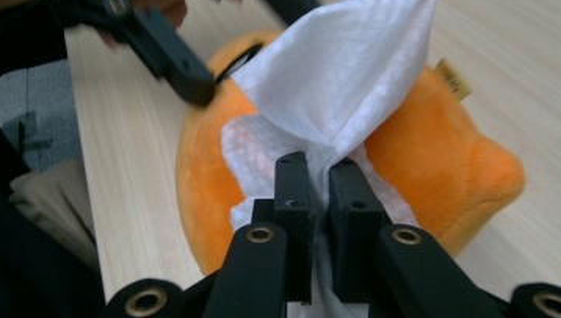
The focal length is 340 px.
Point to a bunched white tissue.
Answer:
[339,68]

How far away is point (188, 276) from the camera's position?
18.4cm

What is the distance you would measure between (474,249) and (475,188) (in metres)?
0.094

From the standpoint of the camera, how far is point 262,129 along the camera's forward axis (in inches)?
4.30

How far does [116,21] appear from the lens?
0.433ft

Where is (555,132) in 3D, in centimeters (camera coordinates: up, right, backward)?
(1.6, 16.5, -20.3)

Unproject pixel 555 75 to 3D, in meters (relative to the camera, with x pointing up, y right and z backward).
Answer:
(0.056, 0.184, -0.227)

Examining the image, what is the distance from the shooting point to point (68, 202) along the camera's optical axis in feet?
1.066

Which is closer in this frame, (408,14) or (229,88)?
(408,14)

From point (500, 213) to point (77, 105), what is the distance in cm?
30.8

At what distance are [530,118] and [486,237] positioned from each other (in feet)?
0.297

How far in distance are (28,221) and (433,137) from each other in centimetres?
32.6

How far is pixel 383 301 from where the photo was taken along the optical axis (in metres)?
0.070

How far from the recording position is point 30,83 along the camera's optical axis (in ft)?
4.691

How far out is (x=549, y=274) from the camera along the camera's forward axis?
160mm

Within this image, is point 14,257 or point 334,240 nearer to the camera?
point 334,240

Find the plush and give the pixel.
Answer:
(448,148)

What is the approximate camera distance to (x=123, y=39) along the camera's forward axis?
0.454ft
